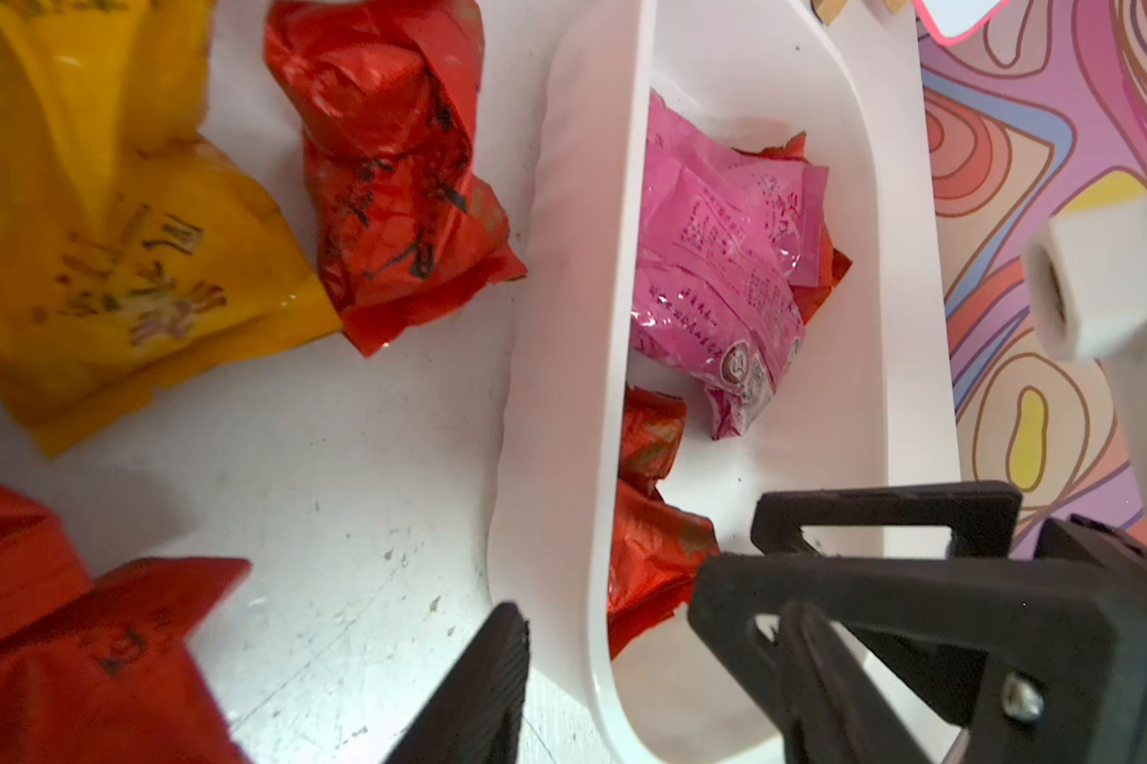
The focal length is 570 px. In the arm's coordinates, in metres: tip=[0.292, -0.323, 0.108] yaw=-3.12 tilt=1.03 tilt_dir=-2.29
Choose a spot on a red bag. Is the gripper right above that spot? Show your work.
Red bag: pixel (374, 63)
Where the gripper would land: (400, 563)
Gap right in the picture ≈ -0.037 m
Gap up in the picture ≈ 0.104 m
Picture right, in the arm's axes = (cos(yaw), sin(yaw)) = (cos(-3.12), sin(-3.12)) = (-1.000, -0.022)
Picture up, in the arm's axes = (-sin(yaw), cos(yaw)) = (0.022, -1.000)
Move = gap right * picture right + gap up * picture up = -0.037 * (-1.000, -0.022) + 0.104 * (0.022, -1.000) = (0.039, -0.103) m
New position = tip + move = (0.292, -0.323) + (0.039, -0.103) = (0.331, -0.426) m
Distance to move = sqrt(0.039^2 + (-0.103)^2) = 0.110 m
Lined up (within 0.02 m)? 0.110 >= 0.02, so no
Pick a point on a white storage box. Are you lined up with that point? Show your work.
White storage box: pixel (702, 29)
Where the gripper would land: (400, 563)
Gap right in the picture ≈ 0.093 m
Gap up in the picture ≈ 0.189 m
Picture right, in the arm's axes = (cos(yaw), sin(yaw)) = (cos(-3.12), sin(-3.12)) = (-1.000, -0.022)
Picture up, in the arm's axes = (-sin(yaw), cos(yaw)) = (0.022, -1.000)
Move = gap right * picture right + gap up * picture up = 0.093 * (-1.000, -0.022) + 0.189 * (0.022, -1.000) = (-0.089, -0.191) m
New position = tip + move = (0.292, -0.323) + (-0.089, -0.191) = (0.203, -0.514) m
Distance to move = sqrt((-0.089)^2 + (-0.191)^2) = 0.211 m
Lined up (within 0.02 m)? 0.211 >= 0.02, so no
